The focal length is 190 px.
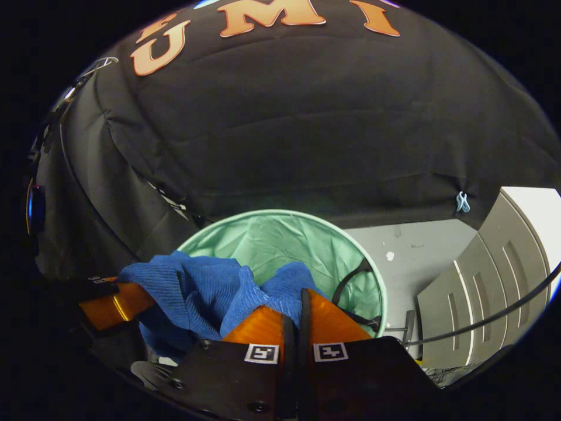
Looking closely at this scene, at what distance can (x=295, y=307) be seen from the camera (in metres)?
0.112

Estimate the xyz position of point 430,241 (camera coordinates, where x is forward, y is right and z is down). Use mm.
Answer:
(811, 861, 201)

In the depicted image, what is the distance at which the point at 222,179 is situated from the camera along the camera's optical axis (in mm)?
812

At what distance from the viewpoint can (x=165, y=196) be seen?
0.858 m

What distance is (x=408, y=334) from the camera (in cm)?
43.5

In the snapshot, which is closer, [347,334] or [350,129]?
[347,334]

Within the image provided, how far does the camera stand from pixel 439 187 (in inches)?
29.19

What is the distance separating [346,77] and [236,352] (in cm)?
75.8

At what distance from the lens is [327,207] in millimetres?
923

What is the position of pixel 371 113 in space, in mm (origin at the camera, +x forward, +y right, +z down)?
(553, 334, -417)

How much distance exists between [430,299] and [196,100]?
45.71 inches

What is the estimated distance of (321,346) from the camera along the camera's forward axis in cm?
6.7

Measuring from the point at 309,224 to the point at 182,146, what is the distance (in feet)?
2.107

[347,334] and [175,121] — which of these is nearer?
[347,334]

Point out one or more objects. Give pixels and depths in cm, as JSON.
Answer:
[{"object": "grey floor", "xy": [419, 245], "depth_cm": 82.6}]

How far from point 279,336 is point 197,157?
2.617ft

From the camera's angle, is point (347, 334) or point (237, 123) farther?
point (237, 123)

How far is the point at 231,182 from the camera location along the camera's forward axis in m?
0.818
